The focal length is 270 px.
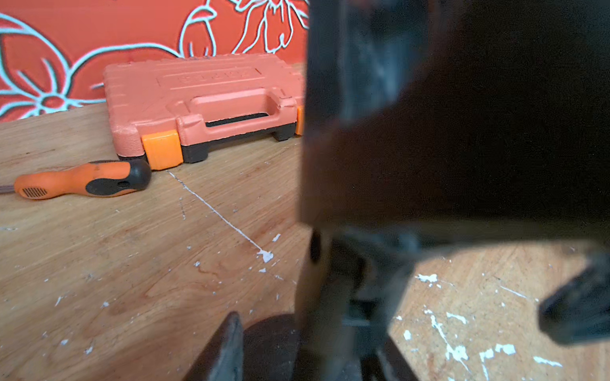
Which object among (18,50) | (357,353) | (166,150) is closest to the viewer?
(357,353)

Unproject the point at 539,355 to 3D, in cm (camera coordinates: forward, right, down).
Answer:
(21.0, 17.4, 11.4)

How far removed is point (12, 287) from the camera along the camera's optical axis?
195 mm

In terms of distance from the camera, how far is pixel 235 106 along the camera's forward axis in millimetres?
338

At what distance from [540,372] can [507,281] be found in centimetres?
7.0

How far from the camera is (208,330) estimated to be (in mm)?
192

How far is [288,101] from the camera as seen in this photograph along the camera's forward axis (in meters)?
0.34

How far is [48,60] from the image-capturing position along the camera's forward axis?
0.35 m

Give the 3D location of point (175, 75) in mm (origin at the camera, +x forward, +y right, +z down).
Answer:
(356, -179, -150)

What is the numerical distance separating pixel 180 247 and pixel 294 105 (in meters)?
0.21

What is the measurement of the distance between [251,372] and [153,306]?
8.5 cm

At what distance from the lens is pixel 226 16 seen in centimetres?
49.9

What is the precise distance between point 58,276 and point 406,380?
254mm

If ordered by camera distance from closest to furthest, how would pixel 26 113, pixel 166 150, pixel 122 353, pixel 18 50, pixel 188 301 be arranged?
1. pixel 122 353
2. pixel 188 301
3. pixel 166 150
4. pixel 18 50
5. pixel 26 113

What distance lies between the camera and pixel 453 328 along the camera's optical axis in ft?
0.71

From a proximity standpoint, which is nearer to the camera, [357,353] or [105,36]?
[357,353]

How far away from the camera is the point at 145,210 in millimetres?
259

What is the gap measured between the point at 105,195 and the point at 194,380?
25.6 cm

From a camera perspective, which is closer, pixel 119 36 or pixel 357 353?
pixel 357 353

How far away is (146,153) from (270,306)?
0.19 meters

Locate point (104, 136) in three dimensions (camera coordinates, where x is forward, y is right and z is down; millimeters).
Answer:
(335, -258, -66)

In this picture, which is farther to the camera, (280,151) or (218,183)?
(280,151)

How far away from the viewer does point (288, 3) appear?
22.96 inches
